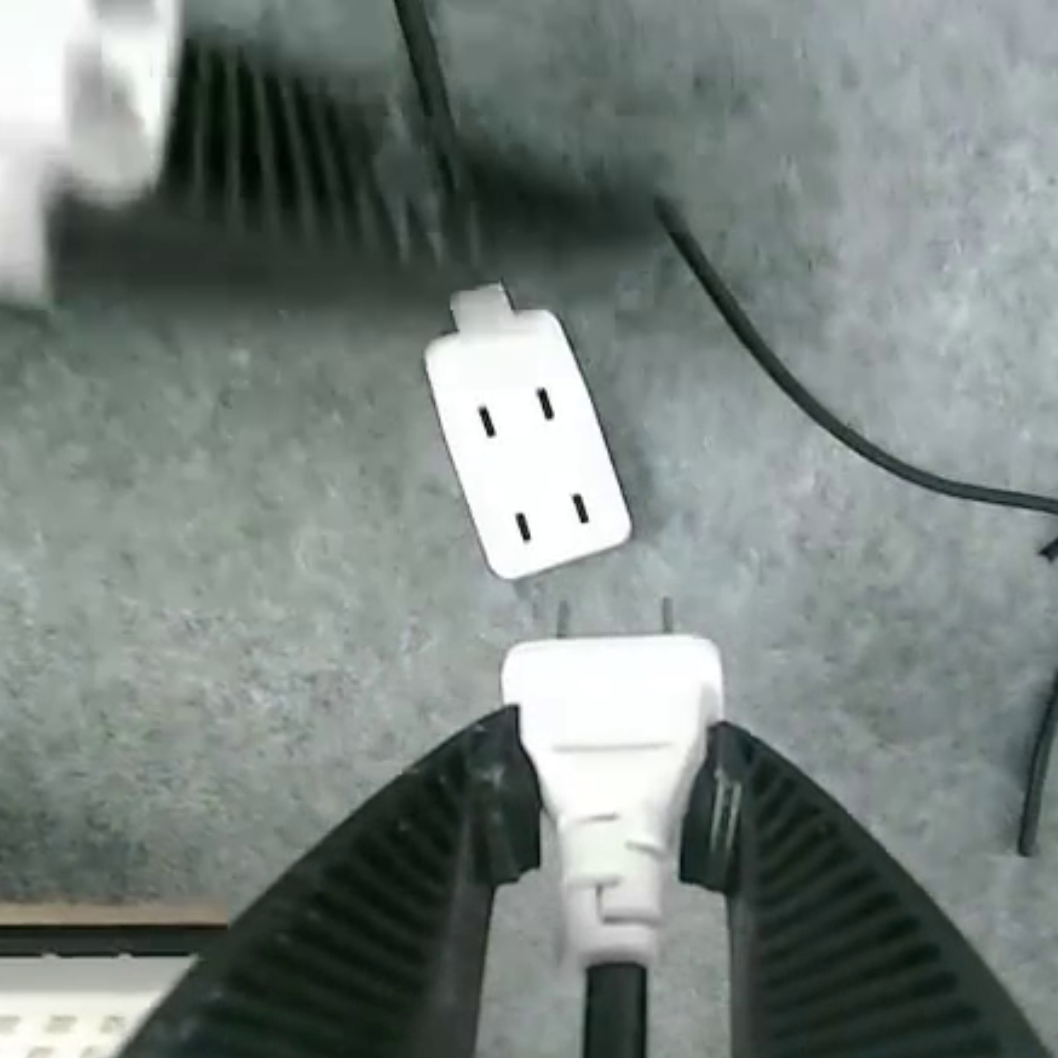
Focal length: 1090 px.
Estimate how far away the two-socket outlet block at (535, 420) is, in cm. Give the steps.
Actual size ≈ 3.0 cm
Edge pixels: (447, 450), (592, 401)
Apparent size = √((592 − 447)² + (450 − 401)²) = 153 px
Distance from the camera = focal length × actual size / apparent size = 1090 × 3.0 / 153 = 21.4 cm
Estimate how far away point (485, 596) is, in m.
0.243
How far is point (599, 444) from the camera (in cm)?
22.0
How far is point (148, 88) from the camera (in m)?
0.097
